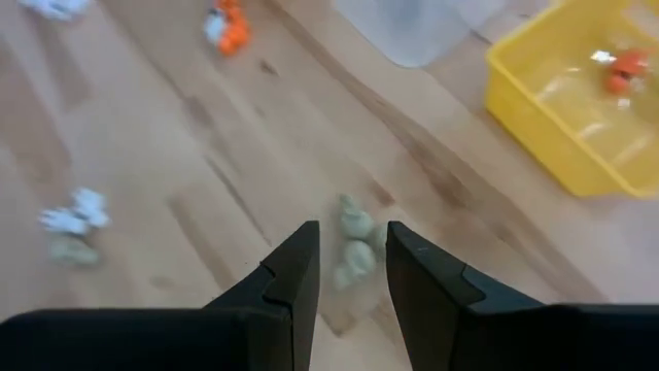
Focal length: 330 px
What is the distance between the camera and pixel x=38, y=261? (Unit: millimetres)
Maybe 249 millimetres.
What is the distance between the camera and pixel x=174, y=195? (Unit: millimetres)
Maybe 253 millimetres.
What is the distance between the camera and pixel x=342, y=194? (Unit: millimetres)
Maybe 239 millimetres.
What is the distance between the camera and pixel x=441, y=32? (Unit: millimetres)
Maybe 270 millimetres.
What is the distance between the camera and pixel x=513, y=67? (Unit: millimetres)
Maybe 223 millimetres.
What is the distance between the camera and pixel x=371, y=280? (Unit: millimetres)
Maybe 220 millimetres.
